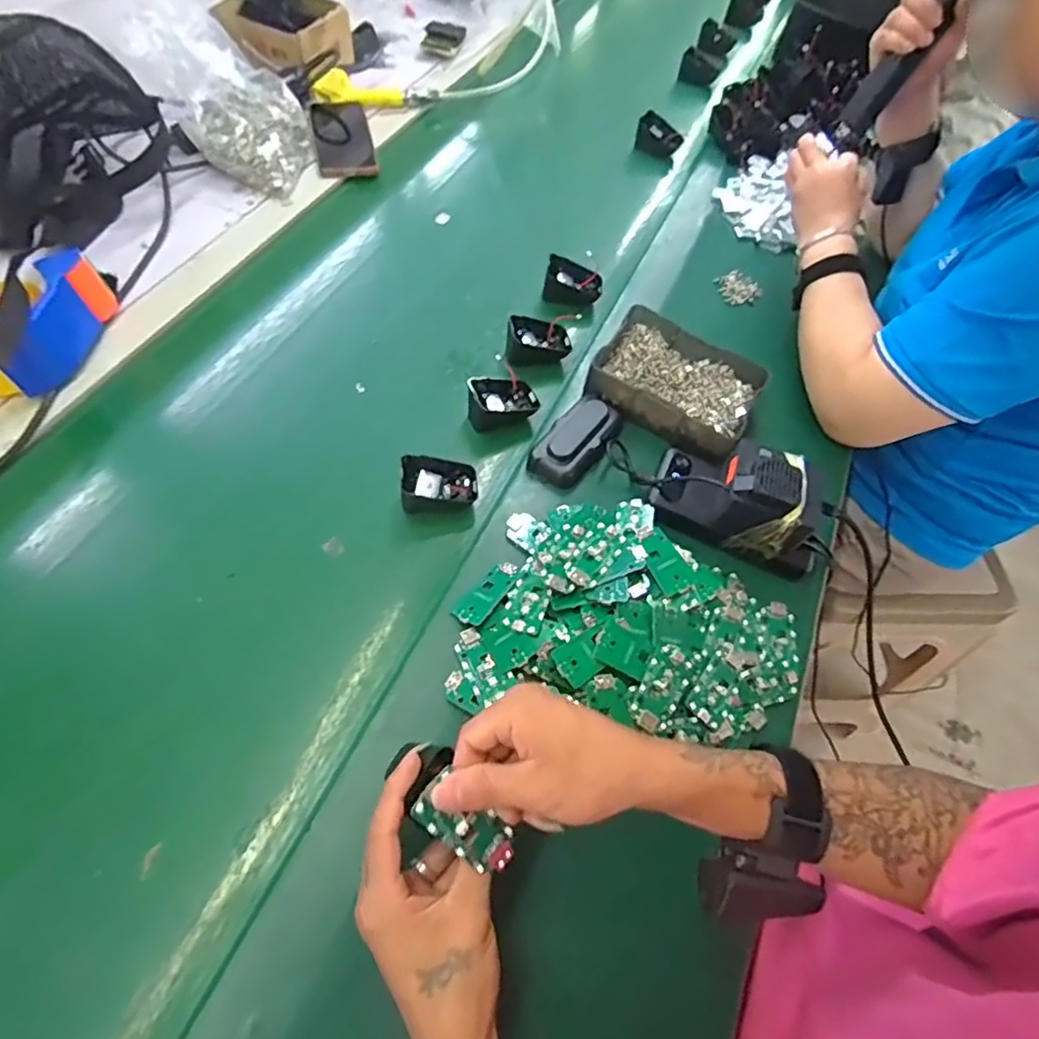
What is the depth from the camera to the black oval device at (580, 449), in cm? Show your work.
Edge pixels: (607, 404), (541, 481)
Actual size parallel to the image plane ≈ 9.7 cm
Apparent size = √((607 − 541)² + (481 − 404)²) = 101 px
Focal length ≈ 620 px
Distance = focal length × actual size / apparent size = 620 × 9.7 / 101 = 59.5 cm
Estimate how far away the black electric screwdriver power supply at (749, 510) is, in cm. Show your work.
Edge pixels: (656, 475), (827, 549)
Actual size parallel to the image plane ≈ 16.3 cm
Apparent size = √((827 − 656)² + (549 − 475)²) = 186 px
Distance = focal length × actual size / apparent size = 620 × 16.3 / 186 = 54.3 cm
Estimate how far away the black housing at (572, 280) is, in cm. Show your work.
Edge pixels: (544, 277), (602, 287)
Actual size parallel to the image plane ≈ 6.8 cm
Apparent size = √((602 − 544)² + (287 − 277)²) = 59 px
Distance = focal length × actual size / apparent size = 620 × 6.8 / 59 = 71.5 cm
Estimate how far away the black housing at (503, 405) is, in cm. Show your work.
Edge pixels: (467, 405), (540, 405)
Actual size parallel to the image plane ≈ 7.2 cm
Apparent size = 540 − 467 = 73 px
Distance = focal length × actual size / apparent size = 620 × 7.2 / 73 = 61.2 cm
